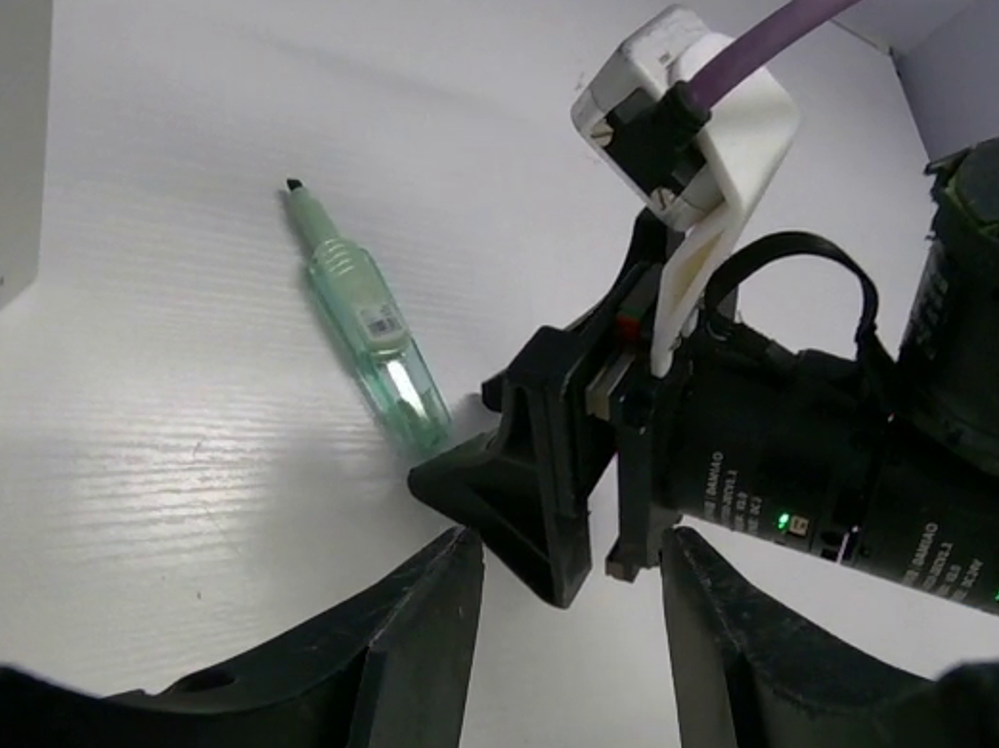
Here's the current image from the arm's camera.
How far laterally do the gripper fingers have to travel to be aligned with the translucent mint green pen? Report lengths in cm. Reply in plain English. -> To be in line with the translucent mint green pen, the fingertips should slide 8.4 centimetres to the left.
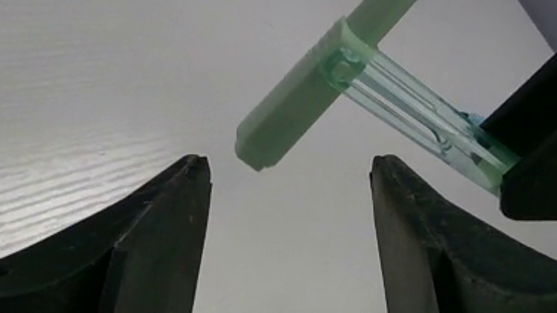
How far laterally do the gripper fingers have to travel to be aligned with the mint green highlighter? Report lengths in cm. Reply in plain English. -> To be in line with the mint green highlighter, the fingertips should slide 1.4 centimetres to the right.
